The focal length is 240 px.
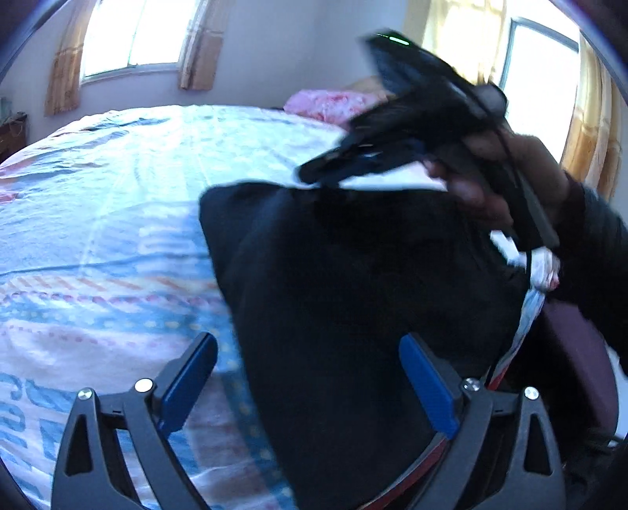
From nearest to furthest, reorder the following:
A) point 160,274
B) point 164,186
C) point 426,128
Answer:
point 426,128
point 160,274
point 164,186

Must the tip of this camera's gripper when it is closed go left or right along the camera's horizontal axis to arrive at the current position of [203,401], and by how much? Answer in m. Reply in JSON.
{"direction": "left", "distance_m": 0.050}

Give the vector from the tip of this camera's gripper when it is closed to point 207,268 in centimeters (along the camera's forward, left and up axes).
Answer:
(2.6, 6.8, 3.4)

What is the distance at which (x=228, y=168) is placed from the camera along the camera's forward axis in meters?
0.302

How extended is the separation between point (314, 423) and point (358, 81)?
1.963m

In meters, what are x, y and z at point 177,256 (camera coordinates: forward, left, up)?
(0.154, 0.092, 0.008)

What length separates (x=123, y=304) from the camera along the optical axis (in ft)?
0.372

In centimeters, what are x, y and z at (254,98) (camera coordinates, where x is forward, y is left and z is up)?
(182.3, 49.3, 160.7)

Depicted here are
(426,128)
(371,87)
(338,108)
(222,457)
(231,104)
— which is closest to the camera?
(222,457)

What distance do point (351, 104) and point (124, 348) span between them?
1.386 metres

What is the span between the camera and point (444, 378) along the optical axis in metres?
0.070

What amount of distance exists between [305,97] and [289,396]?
5.005 ft

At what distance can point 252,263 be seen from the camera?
13.6cm

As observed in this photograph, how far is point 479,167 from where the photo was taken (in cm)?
12.2

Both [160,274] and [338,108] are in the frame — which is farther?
[338,108]

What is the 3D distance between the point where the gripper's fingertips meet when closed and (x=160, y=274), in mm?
101

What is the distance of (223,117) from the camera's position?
0.663m

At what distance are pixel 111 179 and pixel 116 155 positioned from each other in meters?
0.122

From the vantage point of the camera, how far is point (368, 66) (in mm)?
1269

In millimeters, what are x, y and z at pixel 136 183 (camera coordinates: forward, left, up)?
(221, 203, 101)

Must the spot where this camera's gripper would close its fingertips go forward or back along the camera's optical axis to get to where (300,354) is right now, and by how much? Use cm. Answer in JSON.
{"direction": "back", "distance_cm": 2.0}

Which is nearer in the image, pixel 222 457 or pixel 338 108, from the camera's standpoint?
pixel 222 457

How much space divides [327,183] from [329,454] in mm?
175

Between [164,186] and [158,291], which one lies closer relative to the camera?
[158,291]

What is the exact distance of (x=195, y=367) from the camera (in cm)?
8.6

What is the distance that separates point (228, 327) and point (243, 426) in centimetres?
5.7

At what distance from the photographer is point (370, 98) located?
42.38 inches
